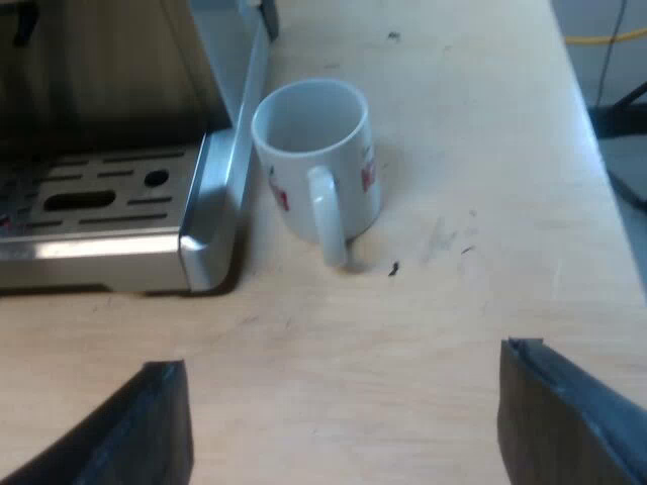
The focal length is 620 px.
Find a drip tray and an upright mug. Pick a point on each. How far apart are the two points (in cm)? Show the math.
Drip tray: at (101, 248), depth ≈ 42.8 cm
Upright mug: at (313, 141), depth ≈ 47.2 cm
Difference in the image plane ≈ 16.6 cm
Depth difference = 47.2 − 42.8 = 4.4 cm
Straight-line distance = √(difference in the image plane² + depth difference²) = √(16.6² + 4.4²) = 17.2 cm
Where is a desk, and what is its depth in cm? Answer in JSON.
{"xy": [455, 152], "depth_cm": 51.3}
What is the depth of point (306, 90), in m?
0.448
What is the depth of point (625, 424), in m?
0.080
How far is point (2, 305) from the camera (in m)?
0.482
